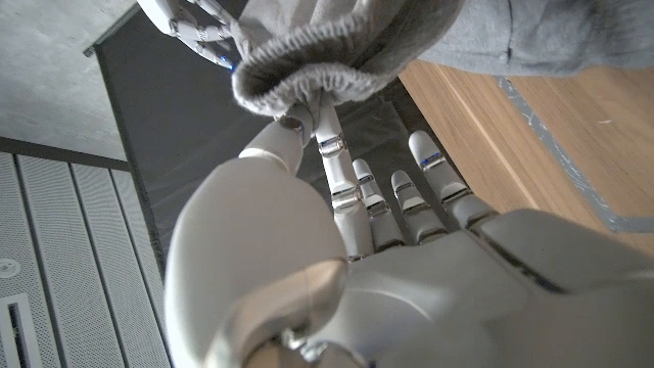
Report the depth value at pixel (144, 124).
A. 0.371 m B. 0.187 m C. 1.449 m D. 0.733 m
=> D
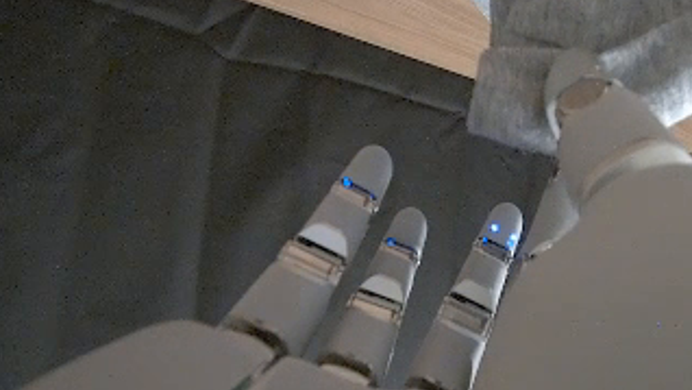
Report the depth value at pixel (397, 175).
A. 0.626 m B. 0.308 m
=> A
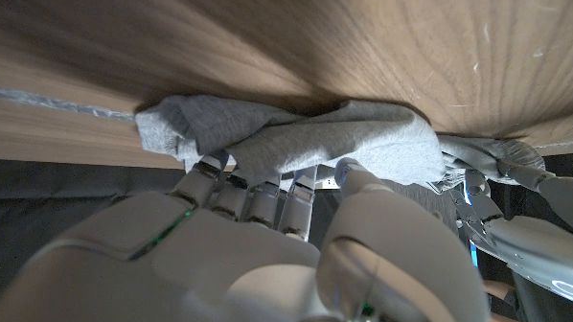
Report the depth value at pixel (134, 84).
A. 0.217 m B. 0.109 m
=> B
